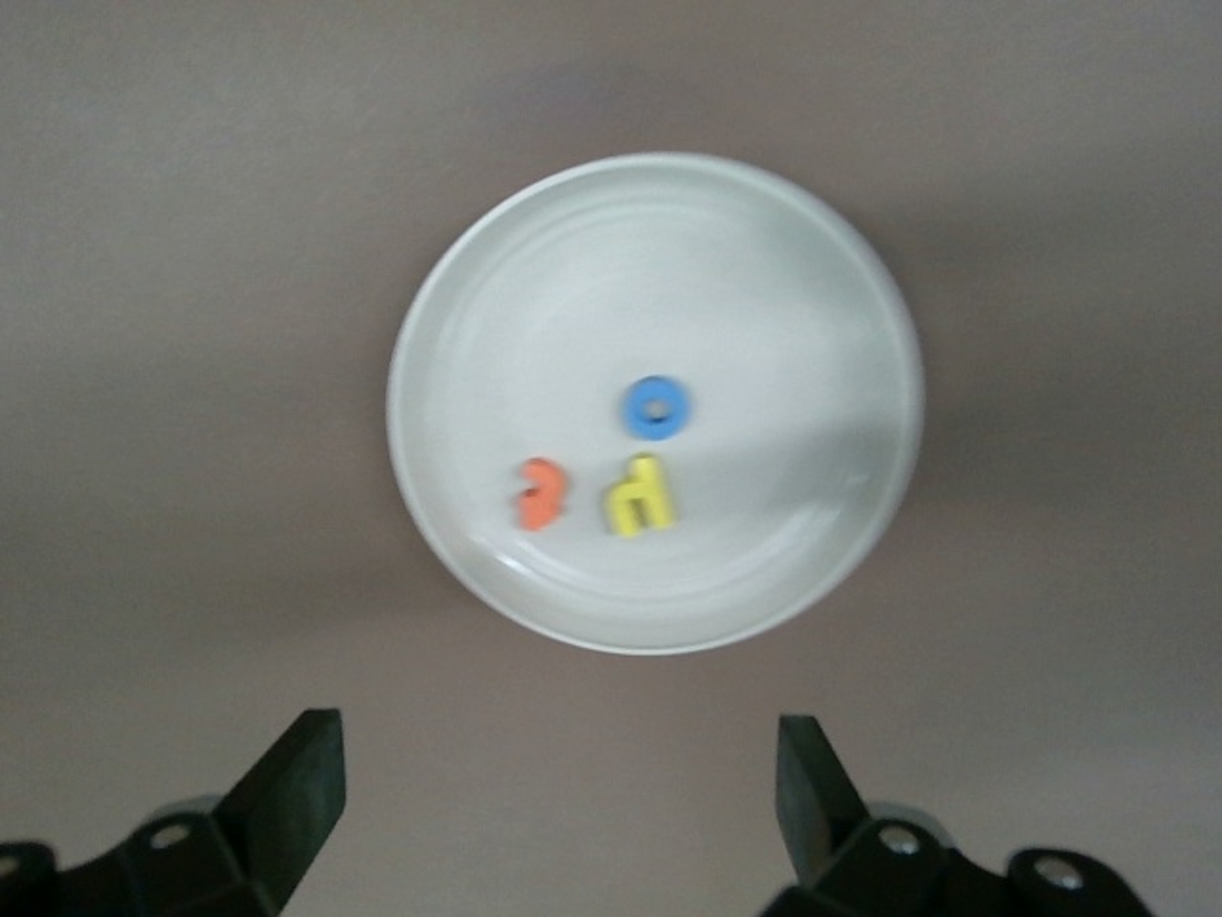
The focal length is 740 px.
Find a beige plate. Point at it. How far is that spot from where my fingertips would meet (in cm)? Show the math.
Where the fingertips would meet: at (567, 730), depth ≈ 16.4 cm
Beige plate: at (839, 289), depth ≈ 26.9 cm
Ahead = object depth - fingertip depth = 26.9 - 16.4 = 10.5 cm
Right of the fingertips ≈ 9.2 cm
Down from the fingertips ≈ -12.2 cm
Distance = √(ahead² + right² + down²) = √(10.5² + 9.2² + (-12.2)²) = 18.5 cm
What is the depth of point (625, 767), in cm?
37.4
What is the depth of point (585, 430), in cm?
30.2
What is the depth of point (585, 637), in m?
0.321
